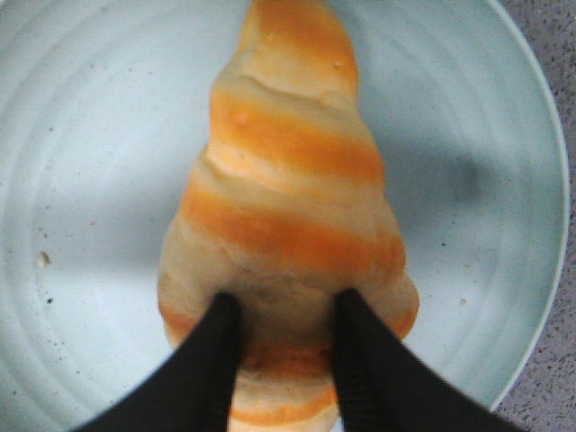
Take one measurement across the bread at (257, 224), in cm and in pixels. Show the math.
Physical span ≈ 6.4 cm
Edge pixels: (163, 249), (384, 191)
Apparent span = √((384 − 163)² + (249 − 191)²) = 228 px
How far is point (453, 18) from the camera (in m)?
0.134
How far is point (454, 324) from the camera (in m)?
0.181
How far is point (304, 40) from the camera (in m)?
0.118
